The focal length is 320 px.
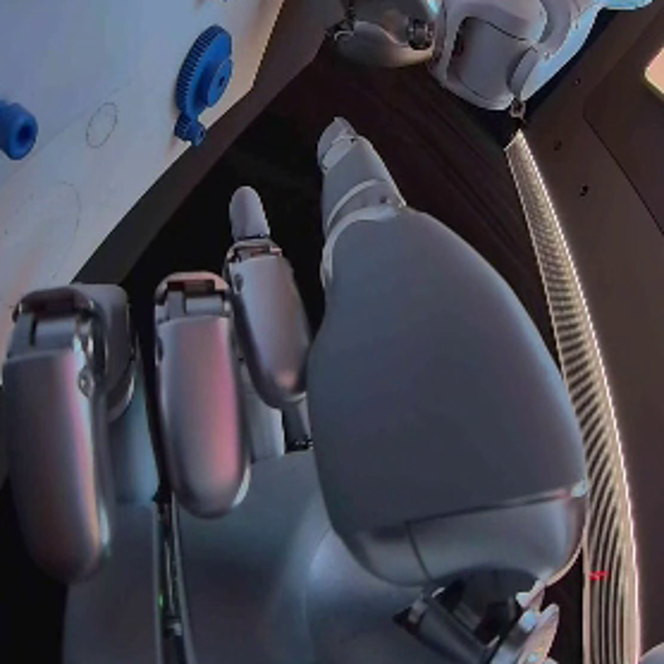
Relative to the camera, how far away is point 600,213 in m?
1.475

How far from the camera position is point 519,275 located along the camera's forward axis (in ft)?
5.111

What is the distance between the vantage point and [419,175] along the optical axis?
4.169 ft

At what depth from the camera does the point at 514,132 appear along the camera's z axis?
222.7 cm

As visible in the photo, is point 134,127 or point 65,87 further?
point 134,127

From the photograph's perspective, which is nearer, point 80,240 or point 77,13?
point 77,13

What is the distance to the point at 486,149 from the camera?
2.000m

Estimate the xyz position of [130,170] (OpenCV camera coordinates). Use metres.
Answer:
(-0.140, -0.083, 0.183)

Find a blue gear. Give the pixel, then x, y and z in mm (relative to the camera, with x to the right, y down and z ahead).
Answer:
(204, 77), at (-93, -142, 188)

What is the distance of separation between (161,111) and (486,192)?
1893mm

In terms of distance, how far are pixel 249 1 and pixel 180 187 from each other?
0.171 meters

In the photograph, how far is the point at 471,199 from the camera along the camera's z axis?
1.517 metres

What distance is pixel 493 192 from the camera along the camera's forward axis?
175.0 cm

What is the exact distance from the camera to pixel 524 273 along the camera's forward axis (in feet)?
5.290

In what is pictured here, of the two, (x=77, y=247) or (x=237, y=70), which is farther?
(x=237, y=70)

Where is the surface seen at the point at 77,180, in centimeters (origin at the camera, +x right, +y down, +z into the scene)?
(-13.8, -5.9, 13.3)

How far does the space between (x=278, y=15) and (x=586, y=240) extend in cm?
205.7

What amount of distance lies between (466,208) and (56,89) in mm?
1614
